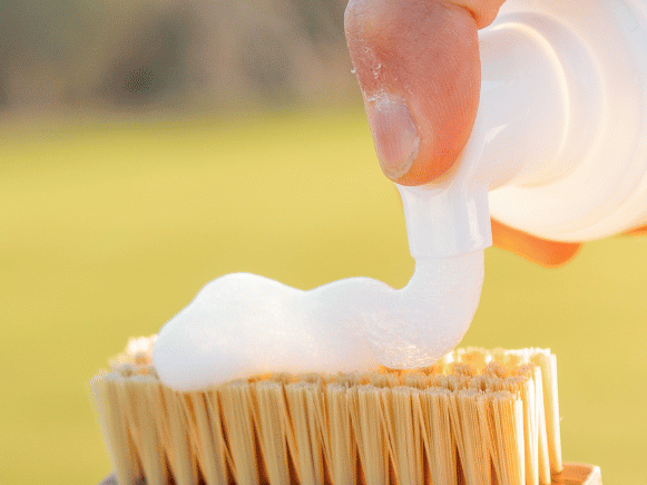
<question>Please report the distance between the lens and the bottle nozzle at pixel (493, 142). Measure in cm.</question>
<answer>28.6 cm</answer>
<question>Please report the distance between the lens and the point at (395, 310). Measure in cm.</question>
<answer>29.9 cm</answer>
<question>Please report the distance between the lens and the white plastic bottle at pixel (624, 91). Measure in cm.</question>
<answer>28.7 cm</answer>
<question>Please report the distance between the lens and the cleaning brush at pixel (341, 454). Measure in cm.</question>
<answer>31.6 cm</answer>
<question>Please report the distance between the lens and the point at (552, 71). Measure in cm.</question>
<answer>29.0 cm</answer>
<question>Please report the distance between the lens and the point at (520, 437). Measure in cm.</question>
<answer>30.0 cm</answer>
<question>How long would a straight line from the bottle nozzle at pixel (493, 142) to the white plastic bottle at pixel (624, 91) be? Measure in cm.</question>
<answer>2.3 cm</answer>
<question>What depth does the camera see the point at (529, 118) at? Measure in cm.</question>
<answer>28.9 cm</answer>
